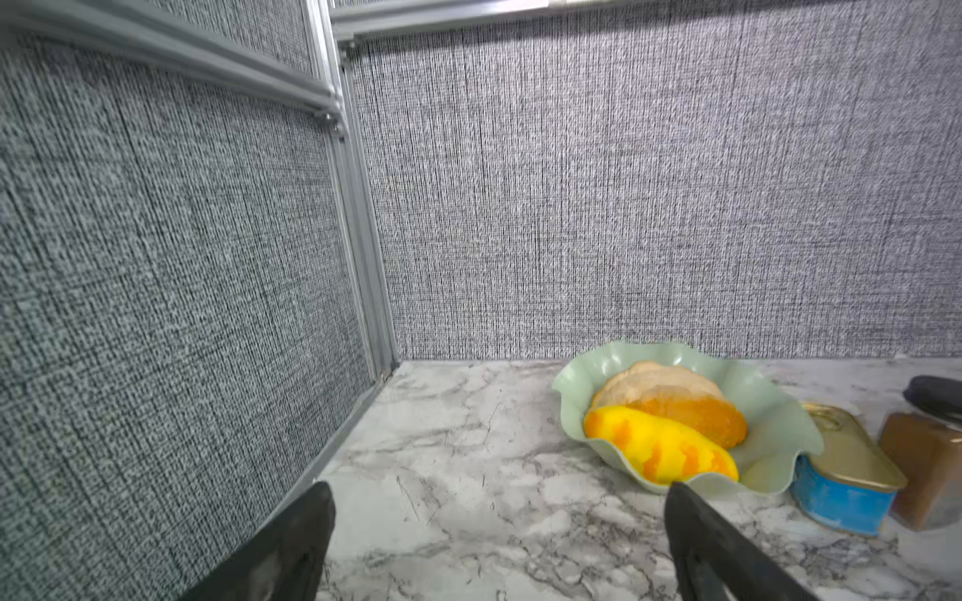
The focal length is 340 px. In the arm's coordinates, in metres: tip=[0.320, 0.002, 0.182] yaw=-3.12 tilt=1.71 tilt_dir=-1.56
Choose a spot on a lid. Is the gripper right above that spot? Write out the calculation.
Lid: at (853, 462)
Going straight down, the gripper lands: below the picture
Offset right in the picture ≈ 0.278 m
Offset up in the picture ≈ 0.138 m
Picture right, in the arm's axes = (cos(yaw), sin(yaw)) = (cos(-3.12), sin(-3.12)) = (-1.000, -0.022)
Picture up, in the arm's axes = (-sin(yaw), cos(yaw)) = (0.022, -1.000)
Move = offset right × picture right + offset up × picture up = 0.278 × (-1.000, -0.022) + 0.138 × (0.022, -1.000) = (-0.275, -0.144) m
Goal = tip + move = (0.320, 0.002) + (-0.275, -0.144) = (0.045, -0.142) m
Distance to move = √((-0.275)² + (-0.144)²) = 0.310 m
Lined up (within 0.02 m)? 0.310 ≥ 0.02, so no
